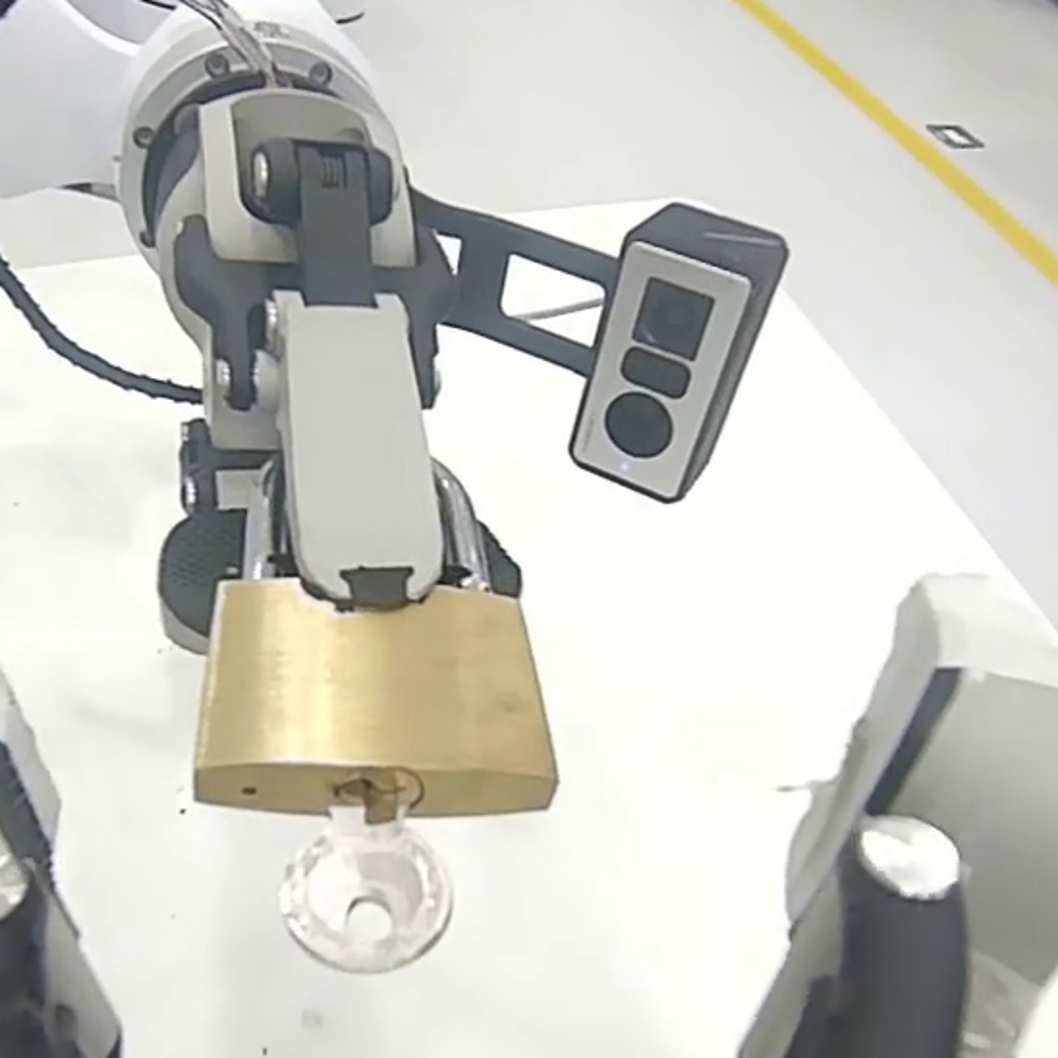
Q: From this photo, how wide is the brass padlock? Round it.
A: 0.03 m.
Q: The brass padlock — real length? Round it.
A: 0.05 m.
